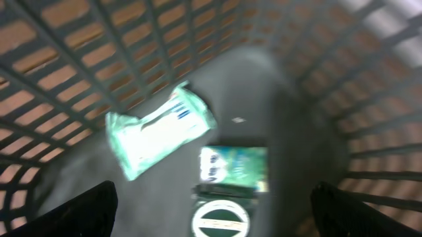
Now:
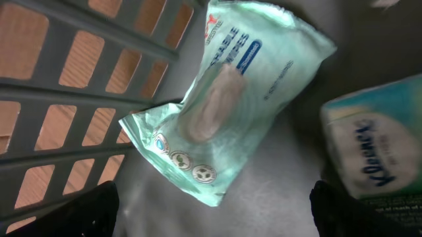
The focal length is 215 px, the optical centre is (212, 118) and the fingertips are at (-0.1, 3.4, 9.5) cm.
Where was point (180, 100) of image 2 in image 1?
[141, 118]
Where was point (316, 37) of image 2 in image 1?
[211, 119]
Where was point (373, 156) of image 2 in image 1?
[213, 169]
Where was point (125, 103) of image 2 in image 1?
[116, 106]
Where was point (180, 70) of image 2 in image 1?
[147, 103]
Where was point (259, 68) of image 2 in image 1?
[185, 120]
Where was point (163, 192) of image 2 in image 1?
[101, 164]
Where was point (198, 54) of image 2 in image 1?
[159, 100]
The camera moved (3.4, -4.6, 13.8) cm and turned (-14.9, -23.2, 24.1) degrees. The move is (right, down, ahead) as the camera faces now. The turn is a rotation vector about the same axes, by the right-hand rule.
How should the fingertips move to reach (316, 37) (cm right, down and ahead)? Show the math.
Match in image 1: (211, 119)
Lens distortion: small, but the parallax is too slight for a reliable depth
Depth ~ 11.3 cm
Right of the camera = (x - centre x) * depth / focal length = (316 - 212) * 11.3 / 215 = 5.5 cm
Down from the camera = (y - centre y) * depth / focal length = (37 - 118) * 11.3 / 215 = -4.3 cm
From the fingertips = (right, down, depth) - fingertips = (5.5, -4.3, 11.3) - (-0.1, 3.4, 9.5) = (5.6, -7.7, 1.8) cm
Between the fingers? no
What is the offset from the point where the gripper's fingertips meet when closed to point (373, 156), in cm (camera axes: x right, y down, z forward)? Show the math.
Match in image 1: (213, 169)
Lens distortion: small
Corrected for the turn = (213, 169) rotated by (14.9, 23.2, -24.1) degrees = (313, 91)
Disparity in y = 91 - 156 = -65 px
Pixels from centre = 91 - 118 = -27 px
Depth = (focal length * move down - pixels from centre * move ahead) / disparity = (215 * (-4.6) - (-27) * 13.8) / (-65) = (-989 - (-372.6)) / (-65) = -616.4 / (-65) = 9.5 cm
Right of the camera = (x - centre x) * depth / focal length = (373 - 212) * 9.5 / 215 = 7.1 cm
Down from the camera = (y - centre y) * depth / focal length = (156 - 118) * 9.5 / 215 = 1.7 cm
From the fingertips = (right, down, depth) - fingertips = (7.1, 1.7, 9.5) - (-0.1, 3.4, 9.5) = (7.2, -1.7, 0.0) cm
Between the fingers? no
